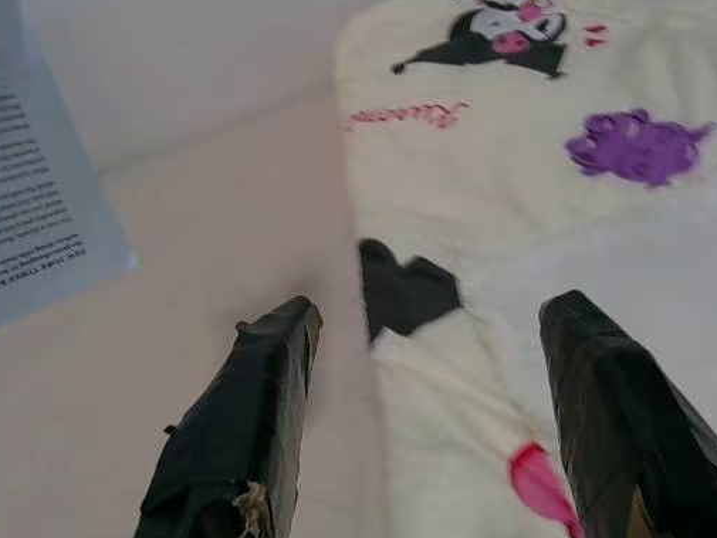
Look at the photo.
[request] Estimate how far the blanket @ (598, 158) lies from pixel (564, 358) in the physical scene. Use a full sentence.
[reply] A string stretched from pixel (564, 358) to the blanket @ (598, 158) would measure 42.5 centimetres.
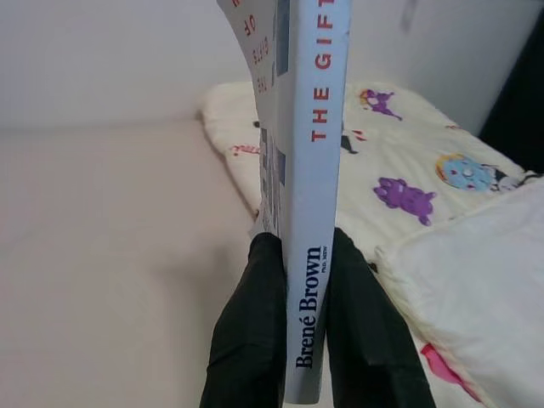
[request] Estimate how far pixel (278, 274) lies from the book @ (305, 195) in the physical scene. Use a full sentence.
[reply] A string stretched from the book @ (305, 195) to pixel (278, 274) would measure 1.8 centimetres.
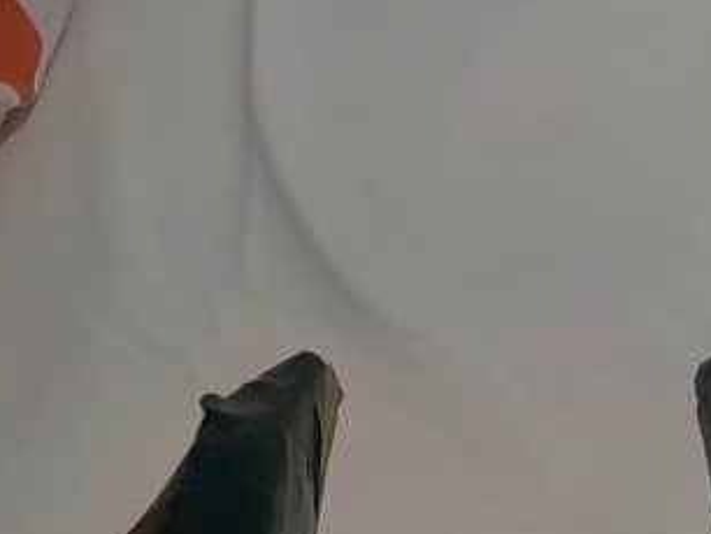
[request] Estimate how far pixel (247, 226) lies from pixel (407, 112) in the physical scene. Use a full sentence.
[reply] A string stretched from pixel (407, 112) to pixel (247, 226) would measure 9.6 centimetres.
